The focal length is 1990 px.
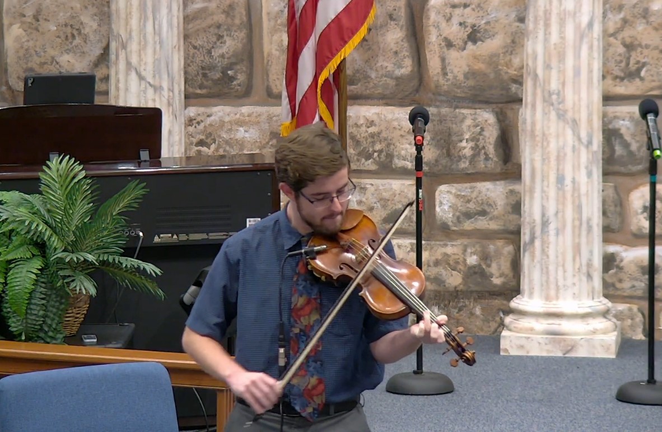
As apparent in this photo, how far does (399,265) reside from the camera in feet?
14.5

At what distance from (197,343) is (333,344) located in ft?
0.99

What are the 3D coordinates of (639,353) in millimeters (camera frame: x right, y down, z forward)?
(1481, 660, 9547)

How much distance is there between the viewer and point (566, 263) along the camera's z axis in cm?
952

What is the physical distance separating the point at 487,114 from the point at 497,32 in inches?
18.0

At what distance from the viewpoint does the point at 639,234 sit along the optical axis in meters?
10.3

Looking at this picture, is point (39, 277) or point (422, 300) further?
point (39, 277)

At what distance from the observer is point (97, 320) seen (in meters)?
6.91

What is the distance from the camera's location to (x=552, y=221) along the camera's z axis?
9.55m

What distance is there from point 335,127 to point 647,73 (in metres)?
1.64

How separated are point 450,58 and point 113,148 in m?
3.73

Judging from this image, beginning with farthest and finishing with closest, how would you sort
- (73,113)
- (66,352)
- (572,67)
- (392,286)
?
1. (572,67)
2. (73,113)
3. (66,352)
4. (392,286)

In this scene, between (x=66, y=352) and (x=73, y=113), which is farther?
(x=73, y=113)

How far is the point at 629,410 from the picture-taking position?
304 inches

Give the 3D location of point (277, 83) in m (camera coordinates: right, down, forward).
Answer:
(-0.30, -0.75, 11.30)

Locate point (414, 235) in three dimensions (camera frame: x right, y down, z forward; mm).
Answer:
(454, 106, 10852)

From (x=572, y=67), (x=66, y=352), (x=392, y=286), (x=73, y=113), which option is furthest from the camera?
(x=572, y=67)

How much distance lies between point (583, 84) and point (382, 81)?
5.78 ft

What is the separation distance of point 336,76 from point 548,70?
109 centimetres

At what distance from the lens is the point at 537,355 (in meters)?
9.43

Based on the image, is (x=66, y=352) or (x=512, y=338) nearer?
(x=66, y=352)

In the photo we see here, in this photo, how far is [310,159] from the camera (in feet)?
14.0

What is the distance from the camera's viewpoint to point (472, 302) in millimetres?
10781
